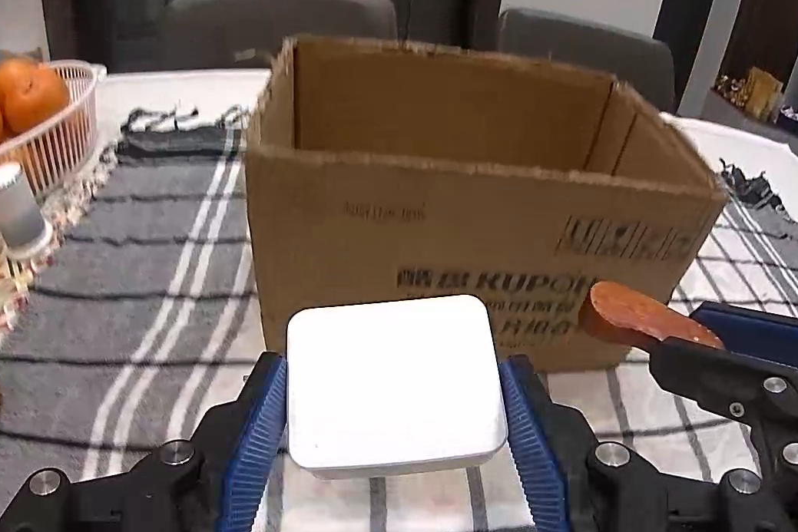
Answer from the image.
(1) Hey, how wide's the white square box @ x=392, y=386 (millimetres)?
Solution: I'd estimate 53 millimetres.
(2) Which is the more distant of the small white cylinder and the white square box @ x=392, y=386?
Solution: Probably the small white cylinder.
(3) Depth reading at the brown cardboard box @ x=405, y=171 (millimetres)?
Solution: Maybe 179 millimetres.
